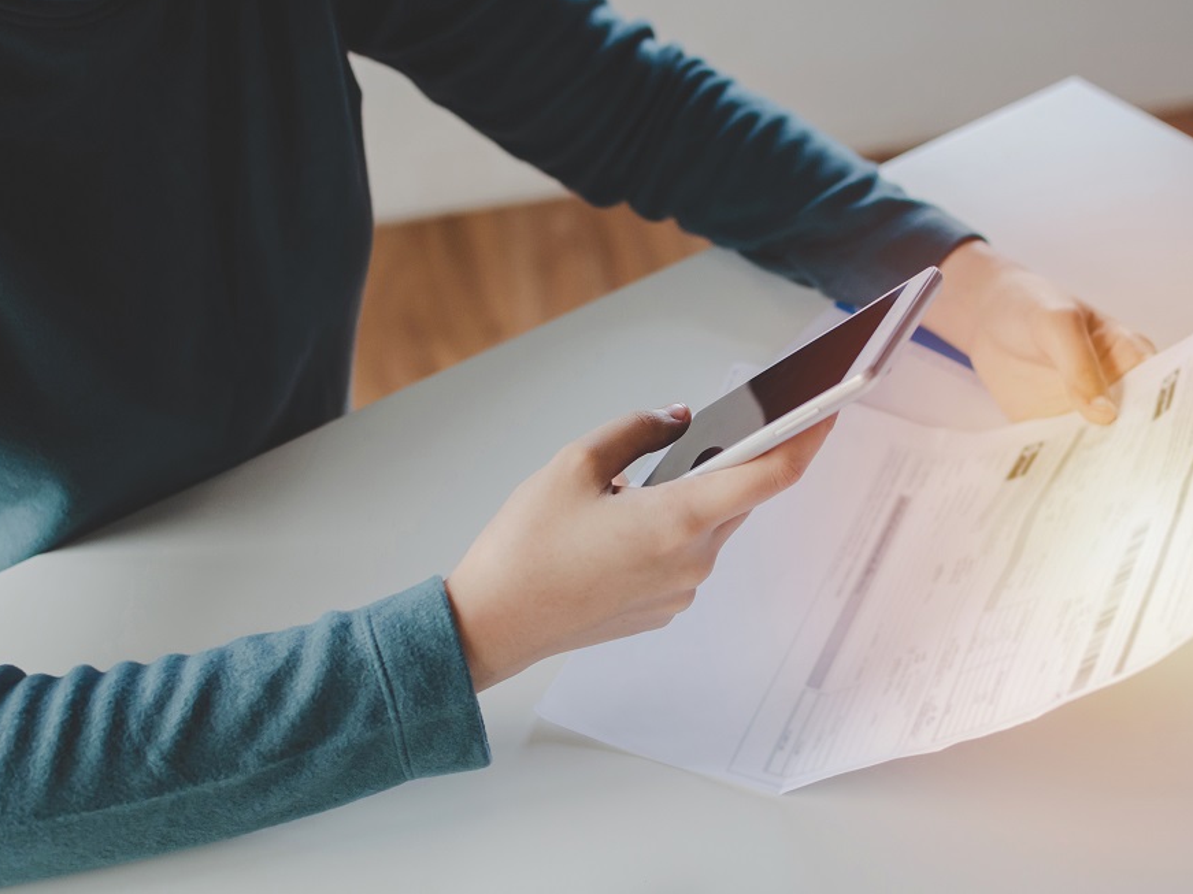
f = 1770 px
Depth to the surface at <723, 248>, please. Use cm. Number only.
Answer: 84.9
How much distance lies between the blue pen near <926, 340> and the smartphone near <800, 385>, point to point in cm? Number only.
Answer: 20.2
I want to know how far the blue pen is from the camera. Use cm. Number only.
Answer: 79.6
Next, the distance between the surface at <723, 248> and the surface at <484, 33>. Use cm. Number only.
Answer: 15.2
What's the depth to the smartphone in cm? Number only.
Answer: 61.1
The surface at <484, 33>: less than 150 centimeters from camera?
Answer: Yes.
Give the depth of the surface at <351, 737> relative to the camera. Use cm. Number only.
Answer: 60.5
Distance of the surface at <989, 681> relative to the surface at <351, 737> in cm? Number only.
Answer: 22.4
